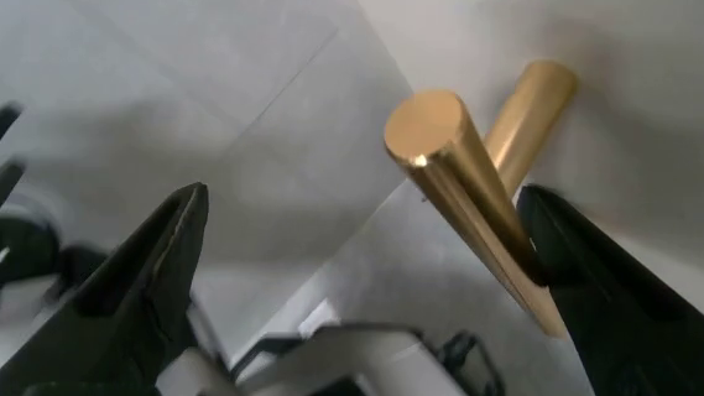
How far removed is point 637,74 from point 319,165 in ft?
1.685

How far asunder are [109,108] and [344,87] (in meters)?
0.326

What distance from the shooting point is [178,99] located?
516mm

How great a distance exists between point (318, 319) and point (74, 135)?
0.578 meters

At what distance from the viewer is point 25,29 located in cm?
40.0

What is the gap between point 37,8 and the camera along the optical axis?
1.295 ft

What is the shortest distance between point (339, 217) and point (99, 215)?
42.4 centimetres

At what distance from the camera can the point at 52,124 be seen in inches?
18.37

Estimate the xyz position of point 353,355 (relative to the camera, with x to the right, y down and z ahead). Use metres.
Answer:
(0.001, 0.221, 0.560)

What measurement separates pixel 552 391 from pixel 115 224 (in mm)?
704

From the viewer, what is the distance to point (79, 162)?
0.510 m

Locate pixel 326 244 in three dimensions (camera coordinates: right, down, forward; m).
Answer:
(-0.056, 0.098, 0.853)

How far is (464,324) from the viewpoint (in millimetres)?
713

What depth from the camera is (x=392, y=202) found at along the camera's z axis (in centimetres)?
86.6

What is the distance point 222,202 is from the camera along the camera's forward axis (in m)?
0.661

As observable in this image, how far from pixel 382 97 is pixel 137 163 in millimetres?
391

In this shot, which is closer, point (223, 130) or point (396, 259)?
point (223, 130)

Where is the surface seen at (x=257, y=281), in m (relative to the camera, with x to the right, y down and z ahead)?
(-0.196, 0.174, 0.828)

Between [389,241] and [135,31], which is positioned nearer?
[135,31]

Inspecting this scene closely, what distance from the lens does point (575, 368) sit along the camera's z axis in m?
0.609

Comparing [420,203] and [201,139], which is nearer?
[201,139]
